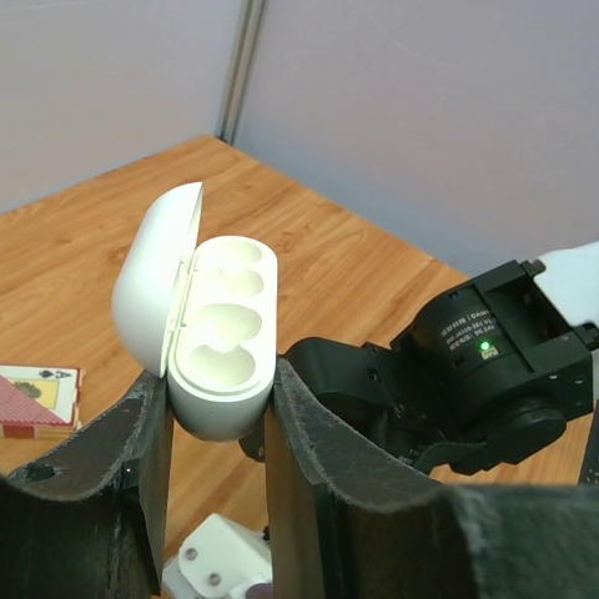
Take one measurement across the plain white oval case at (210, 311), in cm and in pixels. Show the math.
Actual size: about 3.8 cm
Edge pixels: (112, 311), (275, 311)
Apparent size = 275 - 112 = 163 px
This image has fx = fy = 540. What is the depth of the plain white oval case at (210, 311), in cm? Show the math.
Depth = focal length * actual size / apparent size = 540 * 3.8 / 163 = 12.6 cm
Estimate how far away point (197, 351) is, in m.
0.117
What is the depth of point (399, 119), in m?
0.805
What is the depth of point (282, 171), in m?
0.971
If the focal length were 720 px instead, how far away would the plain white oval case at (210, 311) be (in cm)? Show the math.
Depth = focal length * actual size / apparent size = 720 * 3.8 / 163 = 16.8 cm
